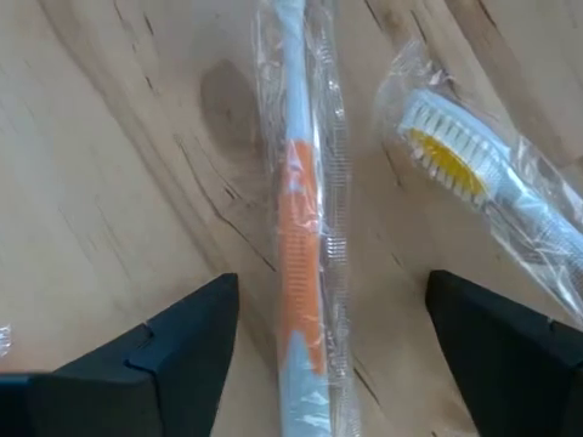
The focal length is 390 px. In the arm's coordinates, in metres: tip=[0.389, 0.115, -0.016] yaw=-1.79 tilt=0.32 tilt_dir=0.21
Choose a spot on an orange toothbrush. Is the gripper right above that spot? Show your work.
Orange toothbrush: pixel (299, 243)
Going straight down, the gripper lands at: (342, 284)
Error right in the picture ≈ -0.010 m
Error up in the picture ≈ 0.013 m
Picture right, in the arm's axes = (cos(yaw), sin(yaw)) = (cos(-1.79), sin(-1.79)) = (-0.217, -0.976)
Picture up, in the arm's axes = (-sin(yaw), cos(yaw)) = (0.976, -0.217)
Move = error right × picture right + error up × picture up = -0.010 × (-0.217, -0.976) + 0.013 × (0.976, -0.217) = (0.015, 0.007) m
Target = tip + move = (0.389, 0.115) + (0.015, 0.007) = (0.404, 0.122) m
Distance to move = √(0.015² + 0.007²) = 0.017 m
Lined up (within 0.02 m)? 0.017 < 0.02, so yes
